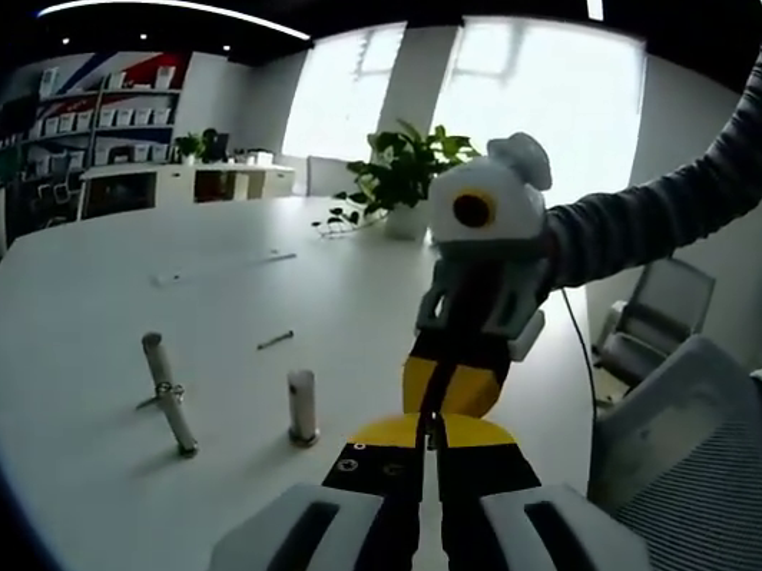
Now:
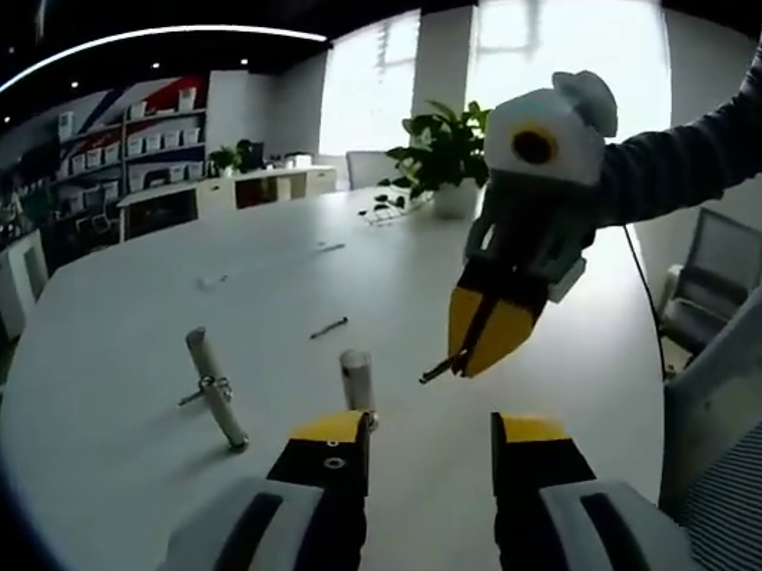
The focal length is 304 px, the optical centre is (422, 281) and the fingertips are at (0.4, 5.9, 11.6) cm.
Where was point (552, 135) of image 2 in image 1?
[490, 197]
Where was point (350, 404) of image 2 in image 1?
[294, 420]
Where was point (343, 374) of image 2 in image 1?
[289, 391]
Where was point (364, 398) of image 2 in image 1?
[307, 415]
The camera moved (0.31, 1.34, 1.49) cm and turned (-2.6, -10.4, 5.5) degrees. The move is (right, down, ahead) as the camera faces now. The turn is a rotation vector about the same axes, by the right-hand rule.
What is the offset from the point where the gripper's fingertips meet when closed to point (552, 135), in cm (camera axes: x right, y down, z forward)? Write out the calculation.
In image 1: (490, 197)
Lens distortion: too large to triangulate
Depth ≈ 14.0 cm
Right of the camera ≈ 7.0 cm
Down from the camera ≈ -7.9 cm
From the fingertips = (right, down, depth) - fingertips = (7.0, -7.9, 14.0) - (0.4, 5.9, 11.6) = (6.6, -13.8, 2.4) cm
Between the fingers? no
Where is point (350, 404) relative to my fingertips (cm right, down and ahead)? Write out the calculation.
In image 1: (294, 420)
Lens distortion: too large to triangulate
Depth ≈ 19.3 cm
Right of the camera ≈ -5.0 cm
Down from the camera ≈ 8.5 cm
From the fingertips = (right, down, depth) - fingertips = (-5.0, 8.5, 19.3) - (0.4, 5.9, 11.6) = (-5.4, 2.6, 7.7) cm
Between the fingers? no
